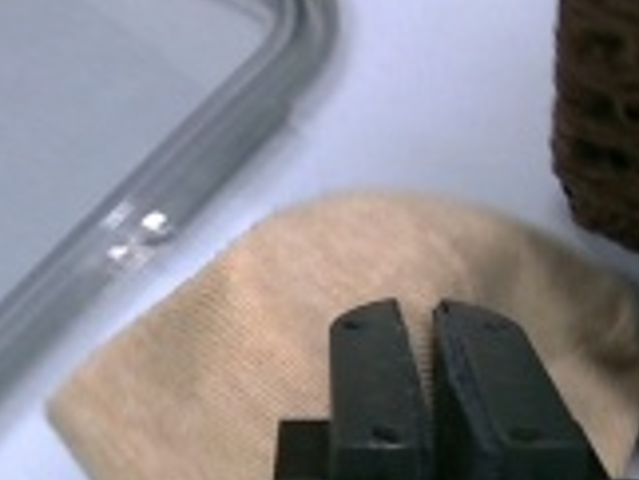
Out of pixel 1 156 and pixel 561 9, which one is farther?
pixel 1 156

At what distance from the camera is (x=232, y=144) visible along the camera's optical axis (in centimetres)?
18.2

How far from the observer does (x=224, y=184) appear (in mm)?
178

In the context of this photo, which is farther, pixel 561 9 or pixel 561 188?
pixel 561 188

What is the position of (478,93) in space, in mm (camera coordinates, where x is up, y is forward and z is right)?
(30, 181, 33)

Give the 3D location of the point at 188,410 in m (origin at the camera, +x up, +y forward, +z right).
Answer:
(-0.025, 0.124, -0.019)

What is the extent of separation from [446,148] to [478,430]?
103mm

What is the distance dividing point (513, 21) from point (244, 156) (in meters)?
0.066

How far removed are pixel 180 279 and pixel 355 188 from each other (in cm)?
3.8

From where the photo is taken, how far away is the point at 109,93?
0.198m

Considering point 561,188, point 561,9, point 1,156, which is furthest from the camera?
point 1,156

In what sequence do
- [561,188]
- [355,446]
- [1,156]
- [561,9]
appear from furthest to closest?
[1,156]
[561,188]
[561,9]
[355,446]

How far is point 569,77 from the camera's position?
13.5 centimetres

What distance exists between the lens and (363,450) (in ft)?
0.247

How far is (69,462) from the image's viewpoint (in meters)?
0.147

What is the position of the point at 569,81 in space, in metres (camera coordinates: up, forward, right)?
(0.025, 0.136, 0.039)

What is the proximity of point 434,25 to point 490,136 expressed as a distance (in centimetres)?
3.5

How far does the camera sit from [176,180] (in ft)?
0.582

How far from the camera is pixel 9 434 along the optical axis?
0.500ft

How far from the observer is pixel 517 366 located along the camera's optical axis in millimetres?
88

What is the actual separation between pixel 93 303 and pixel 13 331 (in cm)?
1.5

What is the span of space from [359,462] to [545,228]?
0.094 m

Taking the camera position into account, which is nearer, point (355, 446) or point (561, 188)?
point (355, 446)
